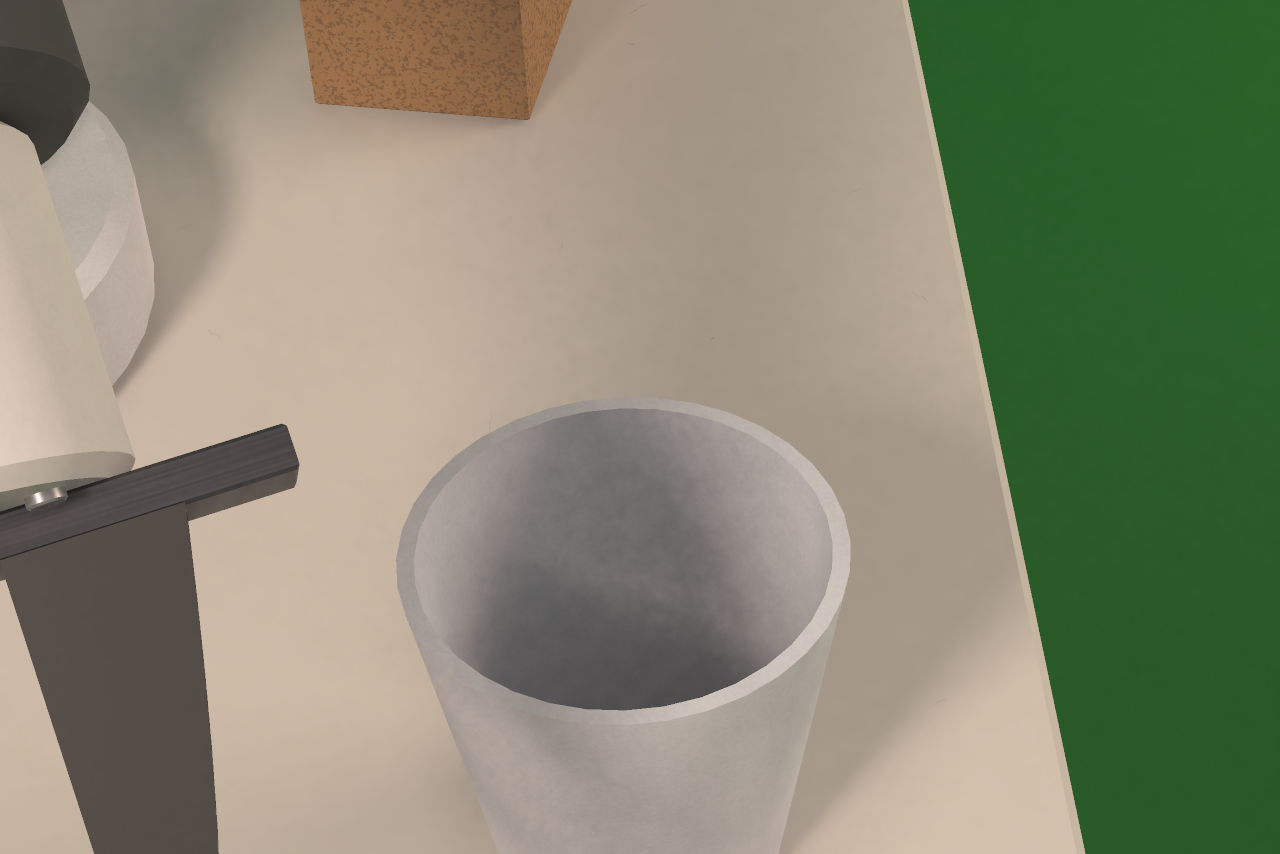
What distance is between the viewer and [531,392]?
56.3 cm

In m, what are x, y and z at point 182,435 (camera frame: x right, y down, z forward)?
(-0.102, 0.002, 0.557)

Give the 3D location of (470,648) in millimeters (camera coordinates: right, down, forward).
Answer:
(-30, 40, 450)

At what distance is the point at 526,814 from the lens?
426 millimetres

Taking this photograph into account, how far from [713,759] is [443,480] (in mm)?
70

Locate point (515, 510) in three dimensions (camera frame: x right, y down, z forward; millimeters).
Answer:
(-22, 15, 452)

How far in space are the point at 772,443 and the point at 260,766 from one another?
0.12m

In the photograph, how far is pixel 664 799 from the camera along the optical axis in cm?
41.3

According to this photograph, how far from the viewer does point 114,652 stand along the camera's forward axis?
0.978ft

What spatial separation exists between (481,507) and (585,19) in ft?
0.85

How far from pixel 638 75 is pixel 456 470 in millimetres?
238

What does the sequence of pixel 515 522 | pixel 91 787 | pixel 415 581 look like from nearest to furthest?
pixel 91 787 < pixel 415 581 < pixel 515 522

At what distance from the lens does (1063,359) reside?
4.917 ft

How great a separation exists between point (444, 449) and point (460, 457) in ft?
0.37

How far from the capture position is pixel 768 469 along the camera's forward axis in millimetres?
441

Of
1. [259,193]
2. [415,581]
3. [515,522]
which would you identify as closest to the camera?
[415,581]

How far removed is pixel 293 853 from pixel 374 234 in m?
0.19

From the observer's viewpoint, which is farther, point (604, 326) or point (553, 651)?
point (604, 326)

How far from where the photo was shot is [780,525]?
1.456ft

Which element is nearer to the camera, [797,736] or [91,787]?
[91,787]

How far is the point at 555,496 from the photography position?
0.46m

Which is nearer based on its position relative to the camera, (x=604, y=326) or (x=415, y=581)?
(x=415, y=581)

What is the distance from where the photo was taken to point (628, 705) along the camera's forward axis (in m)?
0.49
